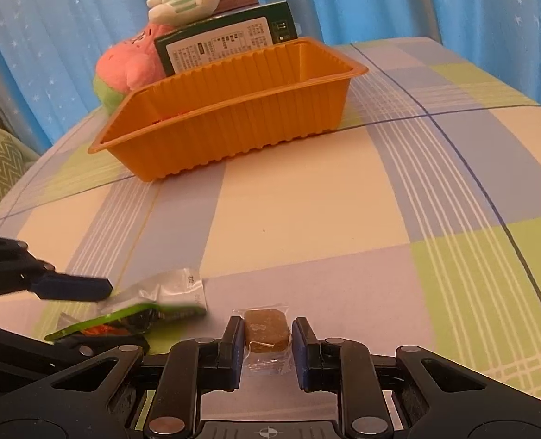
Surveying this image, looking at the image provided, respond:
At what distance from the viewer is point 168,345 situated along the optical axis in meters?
0.200

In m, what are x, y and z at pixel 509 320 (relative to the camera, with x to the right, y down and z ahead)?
(0.134, 0.054, 0.153)

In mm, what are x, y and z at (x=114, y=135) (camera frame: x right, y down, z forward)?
(-170, -95, 346)

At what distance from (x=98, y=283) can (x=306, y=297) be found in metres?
0.143

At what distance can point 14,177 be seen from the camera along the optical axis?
3.409ft

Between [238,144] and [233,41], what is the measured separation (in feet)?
0.724

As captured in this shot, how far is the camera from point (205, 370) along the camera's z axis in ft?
0.279

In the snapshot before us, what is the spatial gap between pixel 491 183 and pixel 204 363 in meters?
0.258

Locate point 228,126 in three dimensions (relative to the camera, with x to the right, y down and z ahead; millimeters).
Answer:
(-39, -88, 317)

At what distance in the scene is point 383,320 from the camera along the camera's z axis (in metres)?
0.180

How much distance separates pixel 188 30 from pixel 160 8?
0.063 meters

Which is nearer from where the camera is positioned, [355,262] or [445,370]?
[445,370]

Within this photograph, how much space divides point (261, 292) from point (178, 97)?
1.164 ft

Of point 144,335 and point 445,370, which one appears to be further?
point 144,335

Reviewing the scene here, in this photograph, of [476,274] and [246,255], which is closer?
[476,274]

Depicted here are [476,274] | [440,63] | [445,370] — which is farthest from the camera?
[440,63]

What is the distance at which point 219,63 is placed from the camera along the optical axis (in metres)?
0.449

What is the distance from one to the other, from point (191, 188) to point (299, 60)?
10.10 inches

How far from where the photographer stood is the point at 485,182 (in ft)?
0.793

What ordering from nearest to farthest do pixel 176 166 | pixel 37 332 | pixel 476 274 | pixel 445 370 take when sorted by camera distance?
pixel 445 370, pixel 476 274, pixel 37 332, pixel 176 166

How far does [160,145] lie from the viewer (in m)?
0.316

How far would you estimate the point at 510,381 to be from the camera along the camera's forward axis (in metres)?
0.129

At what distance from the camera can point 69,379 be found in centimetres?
6.7
